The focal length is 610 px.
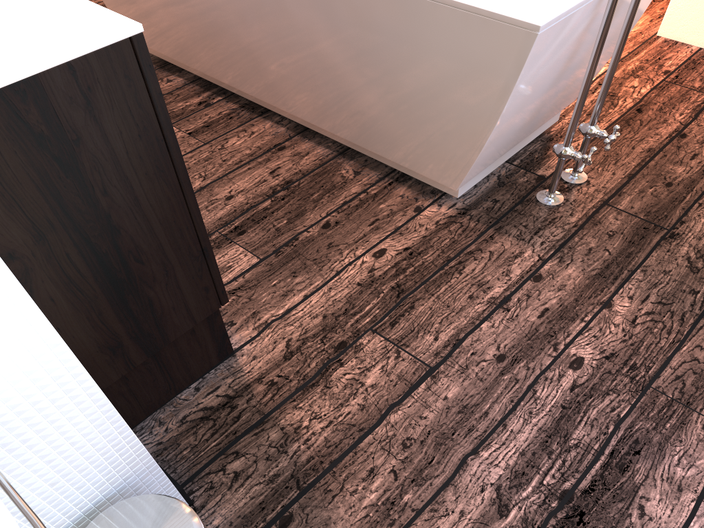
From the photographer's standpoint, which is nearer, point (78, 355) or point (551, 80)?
point (78, 355)

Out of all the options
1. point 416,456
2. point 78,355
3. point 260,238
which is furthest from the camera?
point 260,238

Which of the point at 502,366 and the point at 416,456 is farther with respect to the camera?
the point at 502,366

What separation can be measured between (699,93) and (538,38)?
57.0 inches

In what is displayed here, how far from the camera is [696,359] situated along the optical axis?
5.04 feet

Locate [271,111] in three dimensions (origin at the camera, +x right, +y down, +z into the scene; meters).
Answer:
(-0.32, -0.70, 2.40)

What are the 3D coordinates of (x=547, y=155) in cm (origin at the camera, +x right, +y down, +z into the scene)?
(69, -47, 215)

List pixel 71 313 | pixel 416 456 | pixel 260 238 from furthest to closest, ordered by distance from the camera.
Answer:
pixel 260 238, pixel 416 456, pixel 71 313

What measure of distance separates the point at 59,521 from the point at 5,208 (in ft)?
1.69

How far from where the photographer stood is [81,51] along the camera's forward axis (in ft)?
2.77

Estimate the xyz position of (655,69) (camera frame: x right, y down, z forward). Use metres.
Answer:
(1.27, -0.92, 2.56)

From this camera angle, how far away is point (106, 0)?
8.39 feet

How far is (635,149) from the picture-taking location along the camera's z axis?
2.16 metres

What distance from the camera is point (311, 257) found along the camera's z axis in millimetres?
1821

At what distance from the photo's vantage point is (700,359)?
1.54 m

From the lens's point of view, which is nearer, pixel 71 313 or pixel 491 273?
pixel 71 313

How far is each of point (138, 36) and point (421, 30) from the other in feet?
2.83

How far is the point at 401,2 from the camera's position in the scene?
1.53 metres

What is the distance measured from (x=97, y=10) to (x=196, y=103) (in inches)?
62.4

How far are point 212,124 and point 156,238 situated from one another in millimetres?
1334

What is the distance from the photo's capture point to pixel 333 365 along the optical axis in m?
1.55

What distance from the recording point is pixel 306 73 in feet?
6.46

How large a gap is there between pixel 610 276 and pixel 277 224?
1.01m
